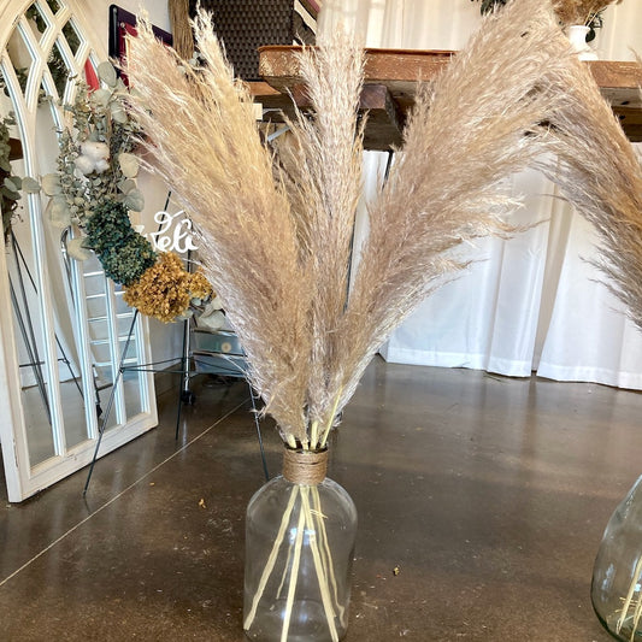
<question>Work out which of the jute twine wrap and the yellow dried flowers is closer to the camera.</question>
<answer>The jute twine wrap is in front.</answer>
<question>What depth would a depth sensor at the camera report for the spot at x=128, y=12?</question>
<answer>Roughly 269 cm.</answer>
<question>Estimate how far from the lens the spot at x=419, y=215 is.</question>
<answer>Roughly 131 cm.</answer>
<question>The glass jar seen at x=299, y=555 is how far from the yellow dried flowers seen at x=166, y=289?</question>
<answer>Straight line: 81 cm.</answer>
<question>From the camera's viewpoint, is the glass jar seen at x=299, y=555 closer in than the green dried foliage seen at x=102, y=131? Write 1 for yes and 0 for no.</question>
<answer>1</answer>
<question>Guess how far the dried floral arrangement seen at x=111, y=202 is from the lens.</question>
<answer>Its depth is about 210 cm.</answer>
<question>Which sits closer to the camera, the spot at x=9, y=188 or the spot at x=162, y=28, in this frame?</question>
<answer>Closer: the spot at x=9, y=188</answer>
